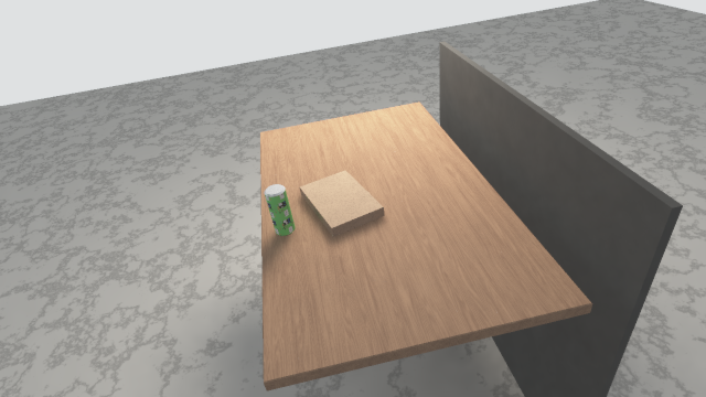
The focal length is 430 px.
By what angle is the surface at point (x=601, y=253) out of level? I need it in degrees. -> 90°
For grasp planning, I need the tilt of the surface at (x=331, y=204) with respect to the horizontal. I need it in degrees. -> 0°
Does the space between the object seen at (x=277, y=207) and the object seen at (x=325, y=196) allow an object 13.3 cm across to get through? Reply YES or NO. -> NO
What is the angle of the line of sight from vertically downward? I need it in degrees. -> 55°
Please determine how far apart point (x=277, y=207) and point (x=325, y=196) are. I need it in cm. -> 17.5 cm
